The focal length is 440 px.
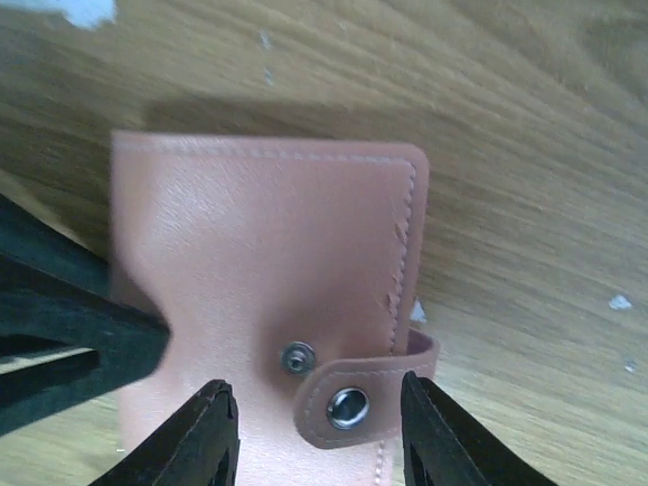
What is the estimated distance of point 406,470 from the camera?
3.34 inches

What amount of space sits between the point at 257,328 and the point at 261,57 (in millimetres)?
68

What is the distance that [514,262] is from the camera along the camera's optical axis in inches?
4.76

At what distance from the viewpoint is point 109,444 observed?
140mm

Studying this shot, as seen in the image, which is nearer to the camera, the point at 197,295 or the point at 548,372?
the point at 197,295

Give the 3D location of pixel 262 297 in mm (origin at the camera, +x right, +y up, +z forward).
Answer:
(-15, -13, 103)

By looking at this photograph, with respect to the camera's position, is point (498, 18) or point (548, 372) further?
point (548, 372)

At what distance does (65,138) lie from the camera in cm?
11.8

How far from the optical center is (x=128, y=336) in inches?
3.97

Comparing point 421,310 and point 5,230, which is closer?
point 5,230

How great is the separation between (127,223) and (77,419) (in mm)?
78

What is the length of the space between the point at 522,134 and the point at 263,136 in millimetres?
67

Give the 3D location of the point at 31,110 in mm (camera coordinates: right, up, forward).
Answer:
(-79, 36, 116)

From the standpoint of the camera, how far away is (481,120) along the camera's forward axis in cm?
11.3

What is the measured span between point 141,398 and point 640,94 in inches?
5.90

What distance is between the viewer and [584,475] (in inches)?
5.34

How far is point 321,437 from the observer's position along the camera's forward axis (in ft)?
0.327

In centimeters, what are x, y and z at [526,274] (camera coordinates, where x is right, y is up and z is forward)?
(5.6, -0.9, 12.2)

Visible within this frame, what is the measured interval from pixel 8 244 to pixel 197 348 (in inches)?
1.95

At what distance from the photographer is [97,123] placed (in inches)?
4.59
